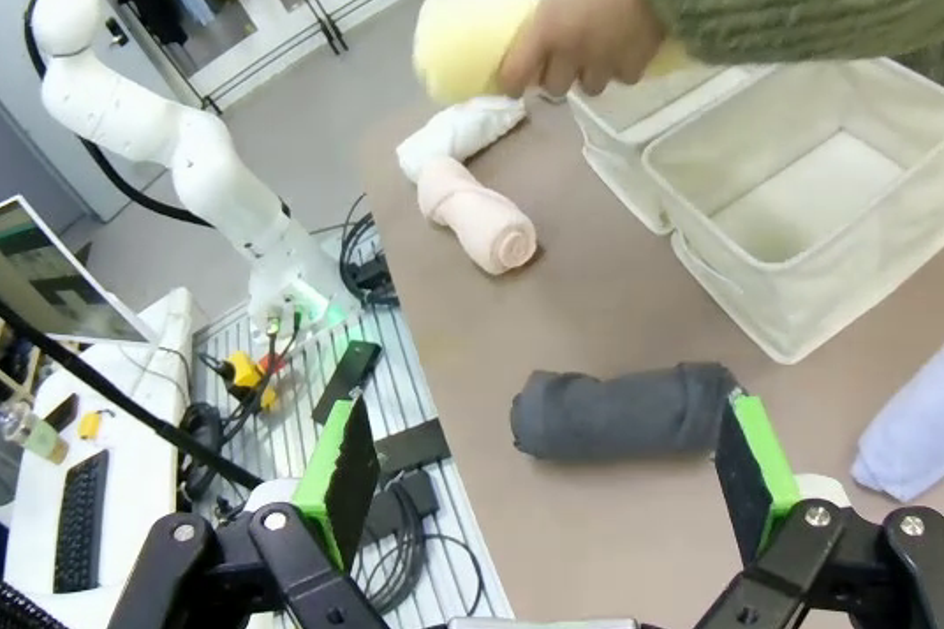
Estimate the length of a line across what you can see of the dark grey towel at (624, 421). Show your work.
Real size ~ 7.0 cm
Edges: (622, 377), (627, 457)
Size in the image = sqrt((627 - 622)**2 + (457 - 377)**2) = 80 px
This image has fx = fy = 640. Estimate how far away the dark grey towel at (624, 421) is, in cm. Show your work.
Distance from the camera = focal length * real size / size in the image = 640 * 7.0 / 80 = 56.0 cm
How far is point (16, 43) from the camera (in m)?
3.295
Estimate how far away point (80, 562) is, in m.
0.785
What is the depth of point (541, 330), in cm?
71.2
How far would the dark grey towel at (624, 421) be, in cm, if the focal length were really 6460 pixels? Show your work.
Distance from the camera = focal length * real size / size in the image = 6460 * 7.0 / 80 = 565.2 cm
